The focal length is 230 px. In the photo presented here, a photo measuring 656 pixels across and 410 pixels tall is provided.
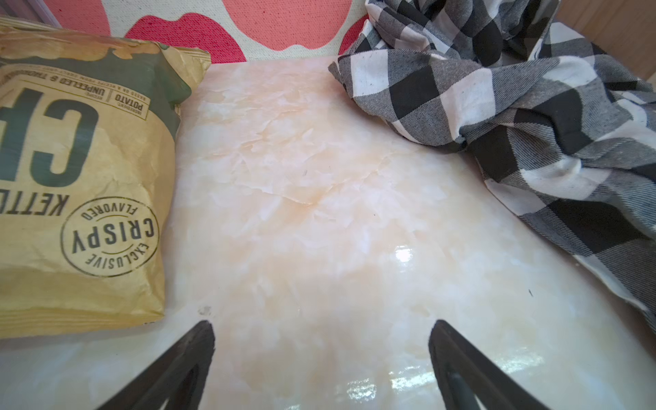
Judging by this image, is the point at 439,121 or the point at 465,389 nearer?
the point at 465,389

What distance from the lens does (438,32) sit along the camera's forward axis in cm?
26.6

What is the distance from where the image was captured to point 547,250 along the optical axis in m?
0.170

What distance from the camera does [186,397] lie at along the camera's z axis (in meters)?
0.079

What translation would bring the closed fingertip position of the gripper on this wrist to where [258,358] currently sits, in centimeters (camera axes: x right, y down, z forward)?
(-3.8, 3.4, 3.7)

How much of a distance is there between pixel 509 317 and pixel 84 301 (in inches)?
9.86

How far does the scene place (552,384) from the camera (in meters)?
0.126

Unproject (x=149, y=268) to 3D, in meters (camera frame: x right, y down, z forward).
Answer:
(-0.106, 0.038, 0.139)

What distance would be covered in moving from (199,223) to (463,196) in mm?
222

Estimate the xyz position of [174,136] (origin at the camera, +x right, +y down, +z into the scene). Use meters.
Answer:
(-0.134, -0.055, 0.203)

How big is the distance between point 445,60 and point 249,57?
0.291m

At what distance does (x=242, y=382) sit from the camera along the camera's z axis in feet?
0.413

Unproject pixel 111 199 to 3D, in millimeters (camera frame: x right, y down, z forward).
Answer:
(-129, -2, 139)

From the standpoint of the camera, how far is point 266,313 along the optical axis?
0.479 ft

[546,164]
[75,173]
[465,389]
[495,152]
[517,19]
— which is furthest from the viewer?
[517,19]

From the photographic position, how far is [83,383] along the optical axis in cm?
12.5

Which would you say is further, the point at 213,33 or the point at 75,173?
the point at 213,33

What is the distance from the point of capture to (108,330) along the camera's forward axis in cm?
13.9

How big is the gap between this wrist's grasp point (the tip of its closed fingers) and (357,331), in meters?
0.055

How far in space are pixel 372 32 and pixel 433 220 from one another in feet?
0.776

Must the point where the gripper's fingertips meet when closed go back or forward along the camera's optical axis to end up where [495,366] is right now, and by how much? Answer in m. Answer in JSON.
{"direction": "back", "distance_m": 0.027}

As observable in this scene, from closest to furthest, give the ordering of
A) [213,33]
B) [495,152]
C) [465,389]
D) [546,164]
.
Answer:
[465,389], [546,164], [495,152], [213,33]

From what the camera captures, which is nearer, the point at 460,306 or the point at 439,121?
the point at 460,306

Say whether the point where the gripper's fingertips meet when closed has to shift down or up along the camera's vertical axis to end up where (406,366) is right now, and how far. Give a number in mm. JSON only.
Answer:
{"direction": "down", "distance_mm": 37}

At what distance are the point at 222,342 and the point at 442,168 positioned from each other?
0.219 meters

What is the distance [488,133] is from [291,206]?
172mm

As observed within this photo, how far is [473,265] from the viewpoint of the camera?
164 millimetres
